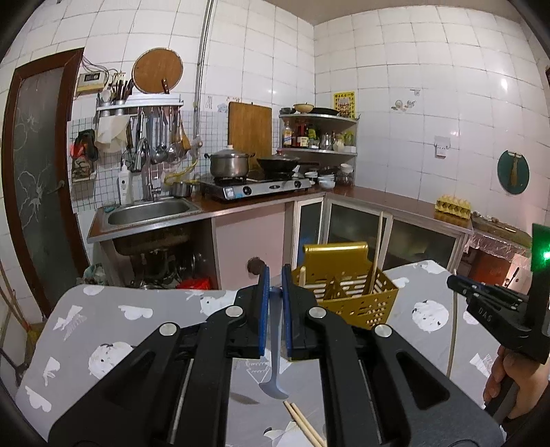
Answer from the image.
Where along the depth axis is the grey patterned table at (138, 320), counting from the camera (inches)? About 12.2 in
Where along the depth axis is the sink at (148, 210), counting from the camera (inches)? About 40.4 in
Where along the depth axis is the egg tray at (453, 206), counting from the camera (inches)? About 42.8 in
Where along the depth axis is the spot at pixel (325, 223), counting from the camera (inches)? About 63.9 in
Where along the depth axis is the spot at pixel (345, 250), counting from the camera (inches)? About 12.2 in
